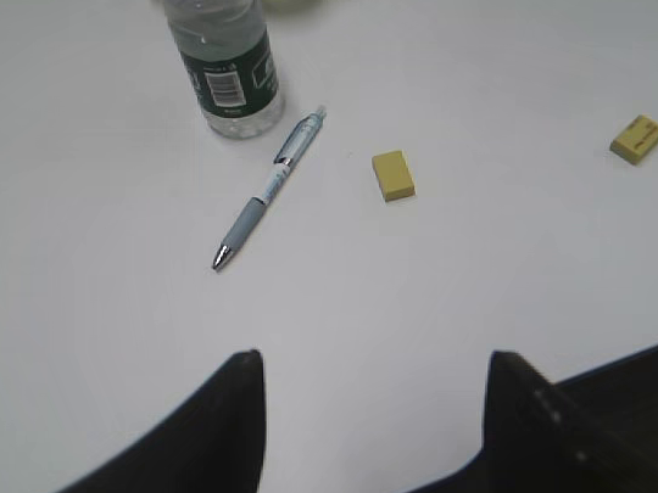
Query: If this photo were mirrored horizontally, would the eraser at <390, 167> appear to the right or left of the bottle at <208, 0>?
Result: left
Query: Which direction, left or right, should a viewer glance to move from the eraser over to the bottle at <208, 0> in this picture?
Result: left
